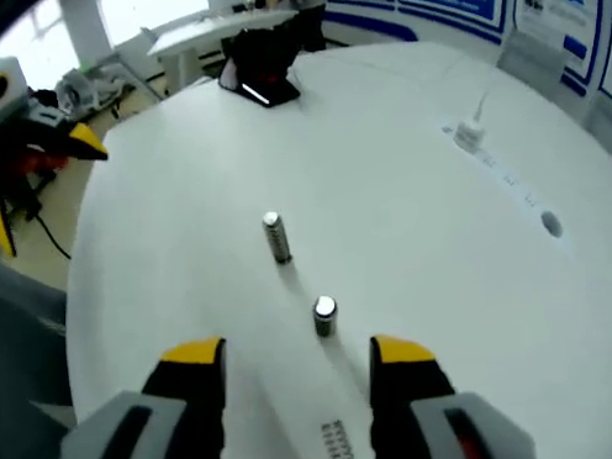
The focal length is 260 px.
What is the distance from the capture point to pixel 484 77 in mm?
496

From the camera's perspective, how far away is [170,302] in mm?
213

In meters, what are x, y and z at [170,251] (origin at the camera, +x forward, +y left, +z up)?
(0.249, 0.143, -0.024)

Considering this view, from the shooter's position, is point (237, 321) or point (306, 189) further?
point (306, 189)

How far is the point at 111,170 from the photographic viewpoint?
0.362m

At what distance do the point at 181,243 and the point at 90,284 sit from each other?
14.0cm

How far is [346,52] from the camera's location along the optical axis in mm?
587

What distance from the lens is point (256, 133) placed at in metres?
0.363

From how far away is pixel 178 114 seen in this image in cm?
45.3

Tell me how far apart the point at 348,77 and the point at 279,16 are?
154.3cm

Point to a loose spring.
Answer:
(338, 450)

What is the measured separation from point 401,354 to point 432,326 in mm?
118

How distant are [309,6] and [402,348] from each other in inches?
95.91

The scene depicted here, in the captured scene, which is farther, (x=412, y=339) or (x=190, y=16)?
(x=190, y=16)

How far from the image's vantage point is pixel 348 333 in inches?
7.43

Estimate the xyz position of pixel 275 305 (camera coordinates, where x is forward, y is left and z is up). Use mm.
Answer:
(208, 25, -63)

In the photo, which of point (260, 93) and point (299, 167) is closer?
point (299, 167)

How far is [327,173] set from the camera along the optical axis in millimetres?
296
